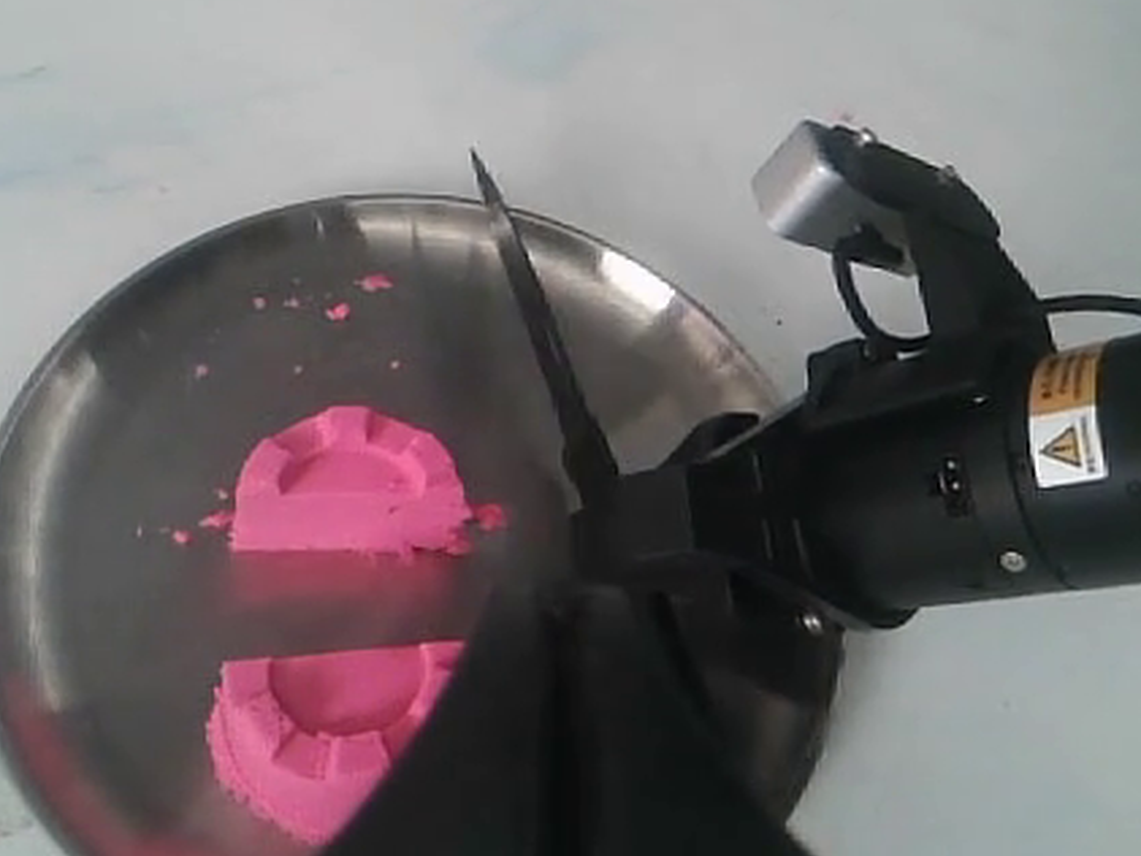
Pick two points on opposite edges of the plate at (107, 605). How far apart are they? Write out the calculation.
Physical size ≈ 23.2 cm
Opposite edges: (23, 786), (492, 247)
Size in pixels = √((492 - 23)² + (786 - 247)²) = 714 px
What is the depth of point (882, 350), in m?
0.33
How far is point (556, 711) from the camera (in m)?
0.09
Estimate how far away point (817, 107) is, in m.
0.57
